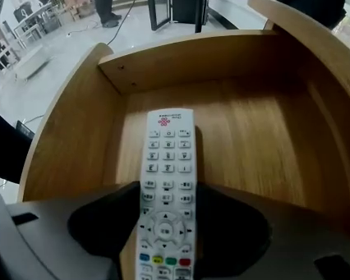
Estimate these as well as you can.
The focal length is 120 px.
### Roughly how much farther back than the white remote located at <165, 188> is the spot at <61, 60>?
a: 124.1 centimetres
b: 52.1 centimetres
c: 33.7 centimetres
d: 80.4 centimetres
d

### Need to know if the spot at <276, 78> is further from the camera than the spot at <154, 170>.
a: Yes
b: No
a

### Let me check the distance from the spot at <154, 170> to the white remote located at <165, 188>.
1.8 centimetres

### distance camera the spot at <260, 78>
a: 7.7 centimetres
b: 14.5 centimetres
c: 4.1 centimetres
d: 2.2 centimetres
b

